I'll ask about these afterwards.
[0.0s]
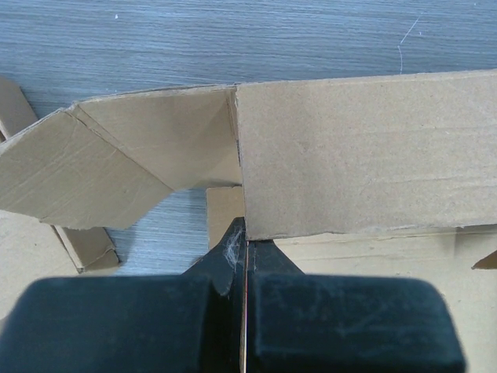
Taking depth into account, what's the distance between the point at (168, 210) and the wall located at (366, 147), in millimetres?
about 221 mm
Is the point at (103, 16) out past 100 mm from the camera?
yes
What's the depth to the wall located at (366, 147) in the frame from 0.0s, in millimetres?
about 112 mm
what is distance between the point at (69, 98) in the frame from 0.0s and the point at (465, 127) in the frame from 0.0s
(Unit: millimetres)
about 312 mm
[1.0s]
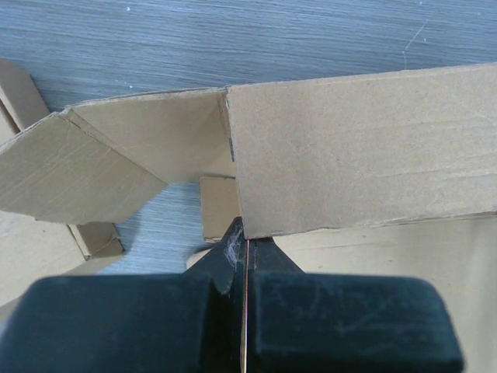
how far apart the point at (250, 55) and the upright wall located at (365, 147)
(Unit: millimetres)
about 216 mm
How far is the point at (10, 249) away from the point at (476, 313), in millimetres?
about 433 mm
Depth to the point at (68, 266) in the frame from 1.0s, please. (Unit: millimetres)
about 239 mm
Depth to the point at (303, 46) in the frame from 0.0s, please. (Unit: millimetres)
about 288 mm
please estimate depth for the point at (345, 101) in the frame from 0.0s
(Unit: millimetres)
about 114 mm
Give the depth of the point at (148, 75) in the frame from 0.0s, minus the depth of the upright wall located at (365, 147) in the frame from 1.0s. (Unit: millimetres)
179 mm
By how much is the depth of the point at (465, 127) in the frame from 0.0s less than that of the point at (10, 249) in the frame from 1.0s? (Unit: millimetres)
124 mm
